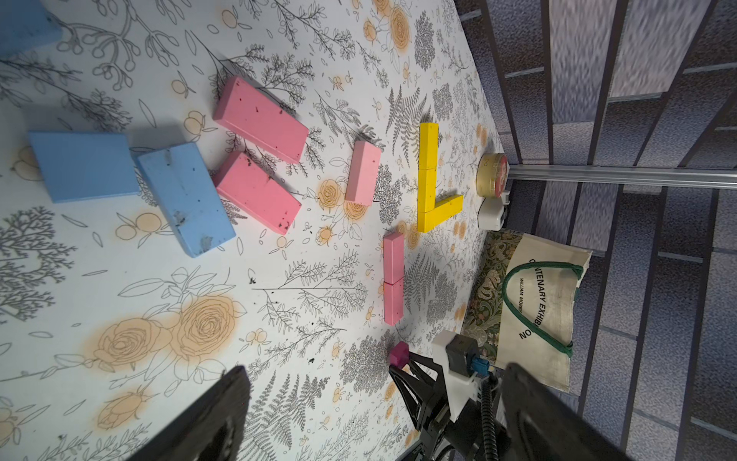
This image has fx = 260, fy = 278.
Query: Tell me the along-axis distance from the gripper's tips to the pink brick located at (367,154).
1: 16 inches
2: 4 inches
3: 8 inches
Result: 3
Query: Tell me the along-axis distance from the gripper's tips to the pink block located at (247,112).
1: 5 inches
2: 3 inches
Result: 1
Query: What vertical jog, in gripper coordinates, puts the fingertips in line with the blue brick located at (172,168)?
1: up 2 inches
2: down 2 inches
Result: 1
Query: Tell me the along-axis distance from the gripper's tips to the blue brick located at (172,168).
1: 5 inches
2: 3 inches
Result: 2
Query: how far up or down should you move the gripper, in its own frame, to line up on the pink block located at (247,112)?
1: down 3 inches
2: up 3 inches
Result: 2
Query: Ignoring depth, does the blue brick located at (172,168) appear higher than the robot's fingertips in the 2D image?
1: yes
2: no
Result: 1
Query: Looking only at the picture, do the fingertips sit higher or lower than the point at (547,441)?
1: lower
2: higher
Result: 2
